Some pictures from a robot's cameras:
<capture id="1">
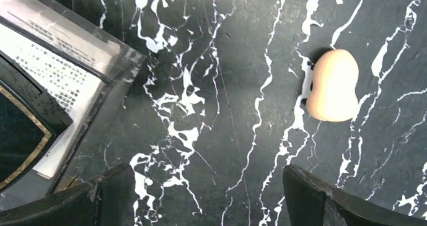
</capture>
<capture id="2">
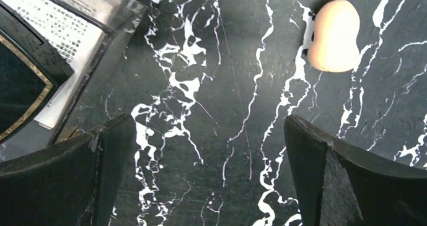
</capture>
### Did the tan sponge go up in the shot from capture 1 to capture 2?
Yes

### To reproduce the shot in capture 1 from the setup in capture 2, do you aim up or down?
Up

